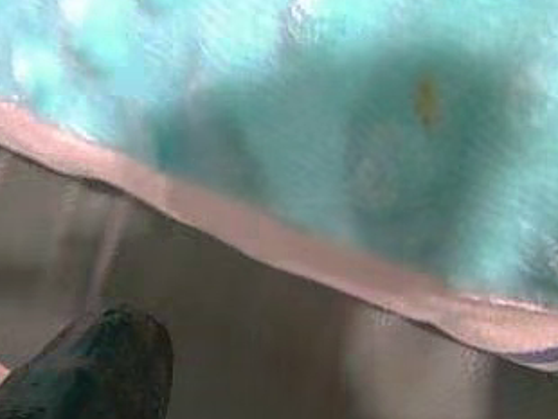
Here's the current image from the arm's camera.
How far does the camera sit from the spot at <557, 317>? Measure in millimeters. 81 mm
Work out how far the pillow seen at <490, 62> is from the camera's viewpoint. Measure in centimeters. 7.0 cm
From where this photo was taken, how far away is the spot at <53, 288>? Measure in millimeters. 204 mm
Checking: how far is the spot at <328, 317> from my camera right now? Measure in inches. 6.1 in
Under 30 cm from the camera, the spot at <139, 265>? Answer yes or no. yes
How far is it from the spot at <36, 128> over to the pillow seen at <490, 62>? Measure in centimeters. 9.5 cm
